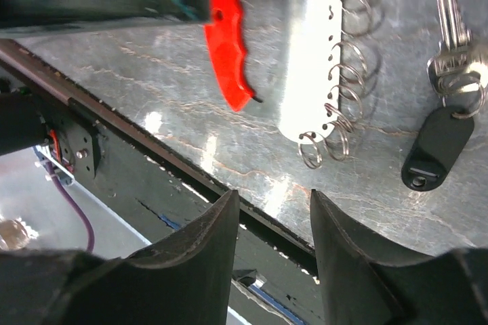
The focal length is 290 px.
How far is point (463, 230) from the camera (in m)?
0.16
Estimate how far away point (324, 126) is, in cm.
17.5
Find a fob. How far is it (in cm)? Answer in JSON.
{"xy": [445, 132], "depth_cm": 14.1}
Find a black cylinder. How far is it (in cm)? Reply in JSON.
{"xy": [18, 128], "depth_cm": 30.6}
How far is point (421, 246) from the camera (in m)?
0.17
